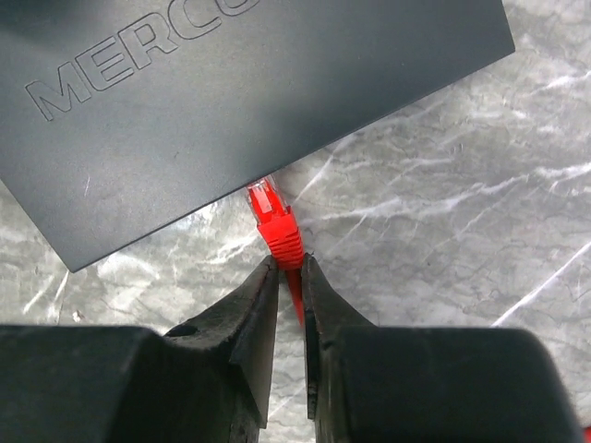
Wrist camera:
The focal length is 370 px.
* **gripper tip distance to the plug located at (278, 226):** 2.2 cm.
